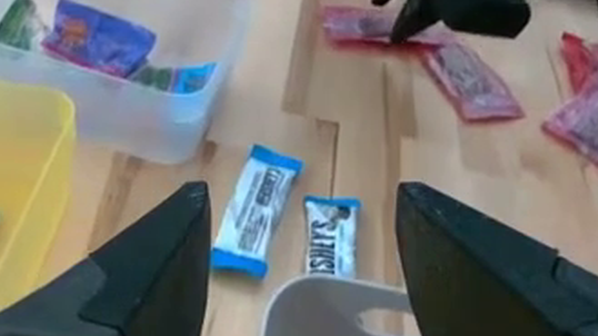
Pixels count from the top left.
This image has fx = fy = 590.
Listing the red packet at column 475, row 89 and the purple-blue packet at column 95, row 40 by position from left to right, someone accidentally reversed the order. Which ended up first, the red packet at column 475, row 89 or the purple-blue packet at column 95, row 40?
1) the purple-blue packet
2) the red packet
2
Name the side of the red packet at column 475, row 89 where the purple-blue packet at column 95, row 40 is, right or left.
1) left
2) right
1
